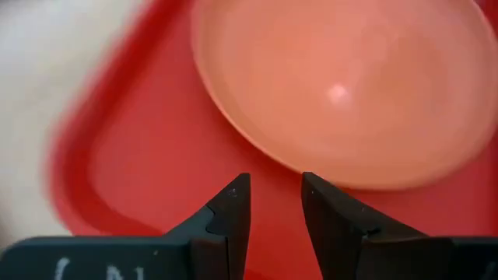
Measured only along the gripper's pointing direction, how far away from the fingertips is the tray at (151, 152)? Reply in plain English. Looking down the gripper's axis, the fingertips are behind the tray at (151, 152) by 9 centimeters.
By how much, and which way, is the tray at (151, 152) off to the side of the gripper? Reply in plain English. In the left-right direction, the tray at (151, 152) is displaced from the claw by 9 centimeters left.
